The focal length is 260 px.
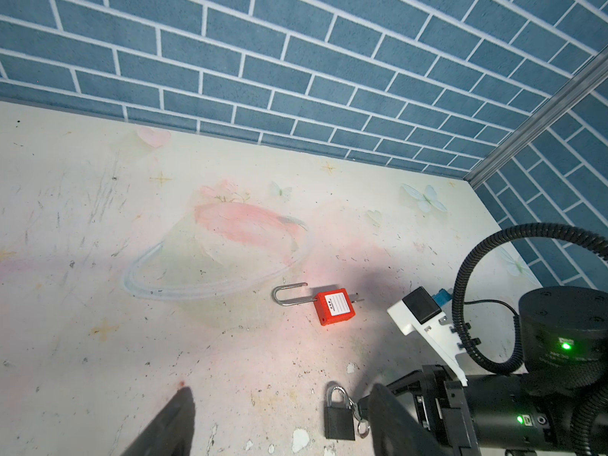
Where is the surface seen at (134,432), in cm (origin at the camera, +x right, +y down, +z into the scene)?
(-15.4, 17.4, 20.6)

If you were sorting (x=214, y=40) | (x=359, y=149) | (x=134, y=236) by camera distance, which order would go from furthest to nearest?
(x=359, y=149) > (x=214, y=40) > (x=134, y=236)

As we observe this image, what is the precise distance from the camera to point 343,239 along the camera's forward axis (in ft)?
1.487

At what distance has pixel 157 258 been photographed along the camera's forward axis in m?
0.308

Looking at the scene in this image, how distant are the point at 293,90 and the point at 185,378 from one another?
466 mm

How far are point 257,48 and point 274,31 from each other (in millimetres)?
35

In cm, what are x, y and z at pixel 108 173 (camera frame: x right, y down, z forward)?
(-28.4, -7.4, 35.2)

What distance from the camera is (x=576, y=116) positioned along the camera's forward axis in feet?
2.136

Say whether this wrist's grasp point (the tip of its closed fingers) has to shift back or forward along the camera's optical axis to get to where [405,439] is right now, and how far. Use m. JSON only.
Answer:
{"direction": "back", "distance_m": 0.023}

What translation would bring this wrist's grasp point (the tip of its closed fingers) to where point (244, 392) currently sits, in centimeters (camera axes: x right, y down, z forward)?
(-5.4, 10.9, 17.1)

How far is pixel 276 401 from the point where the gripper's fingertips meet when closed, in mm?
216

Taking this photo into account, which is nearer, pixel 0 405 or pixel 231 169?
pixel 0 405

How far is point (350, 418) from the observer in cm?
27.7

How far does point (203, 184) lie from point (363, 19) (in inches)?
13.78

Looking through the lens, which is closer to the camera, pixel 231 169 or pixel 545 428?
pixel 545 428

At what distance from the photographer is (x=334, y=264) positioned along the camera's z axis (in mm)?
413

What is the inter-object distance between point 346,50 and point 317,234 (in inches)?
11.67

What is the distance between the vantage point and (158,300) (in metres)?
0.278

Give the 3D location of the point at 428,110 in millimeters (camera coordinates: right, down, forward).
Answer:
(265, -233, 604)

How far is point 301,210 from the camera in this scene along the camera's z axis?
0.455 metres

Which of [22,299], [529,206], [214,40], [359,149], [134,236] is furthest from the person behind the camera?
[529,206]

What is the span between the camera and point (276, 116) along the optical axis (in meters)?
0.525

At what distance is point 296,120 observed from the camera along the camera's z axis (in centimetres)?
54.1

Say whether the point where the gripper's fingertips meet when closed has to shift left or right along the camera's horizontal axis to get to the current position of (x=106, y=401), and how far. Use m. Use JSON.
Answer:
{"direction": "left", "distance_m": 0.174}

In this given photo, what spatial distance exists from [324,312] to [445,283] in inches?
10.95

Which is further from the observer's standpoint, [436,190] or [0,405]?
[436,190]

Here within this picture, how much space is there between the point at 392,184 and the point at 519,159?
37.8cm
